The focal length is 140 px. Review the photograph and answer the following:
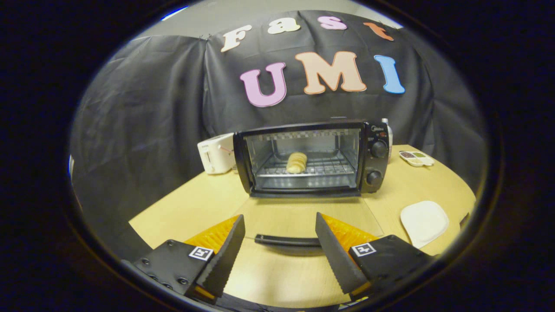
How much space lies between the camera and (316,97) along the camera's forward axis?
26.41 inches

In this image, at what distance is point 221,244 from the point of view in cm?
8.1

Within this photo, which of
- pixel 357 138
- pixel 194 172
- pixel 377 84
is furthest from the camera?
pixel 194 172

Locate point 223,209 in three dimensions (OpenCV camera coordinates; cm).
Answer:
(-15.1, 14.3, 33.3)

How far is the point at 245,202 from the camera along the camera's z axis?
354mm

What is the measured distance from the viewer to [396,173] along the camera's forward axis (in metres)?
0.37

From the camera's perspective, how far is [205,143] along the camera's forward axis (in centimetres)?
51.3

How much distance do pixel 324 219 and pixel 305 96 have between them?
28.81 inches

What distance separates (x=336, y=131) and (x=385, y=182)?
0.26 m

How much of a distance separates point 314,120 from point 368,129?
52.9 cm

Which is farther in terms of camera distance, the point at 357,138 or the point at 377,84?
the point at 377,84

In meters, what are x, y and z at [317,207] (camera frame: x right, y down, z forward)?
(0.083, 0.119, 0.301)

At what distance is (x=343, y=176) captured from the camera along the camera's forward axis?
34.1cm

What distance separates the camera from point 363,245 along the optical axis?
6.5 cm

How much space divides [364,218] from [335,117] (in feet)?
2.05

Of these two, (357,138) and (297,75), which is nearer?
(357,138)

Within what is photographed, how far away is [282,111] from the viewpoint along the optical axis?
2.478 ft

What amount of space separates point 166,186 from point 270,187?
0.67m

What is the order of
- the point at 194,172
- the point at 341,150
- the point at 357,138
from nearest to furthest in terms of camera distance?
the point at 357,138 < the point at 341,150 < the point at 194,172

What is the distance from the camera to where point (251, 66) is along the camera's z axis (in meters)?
0.67

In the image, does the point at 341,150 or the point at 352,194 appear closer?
the point at 352,194

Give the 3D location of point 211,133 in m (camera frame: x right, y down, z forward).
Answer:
(-0.493, -0.231, 0.902)

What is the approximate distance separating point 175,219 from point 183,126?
65.3cm
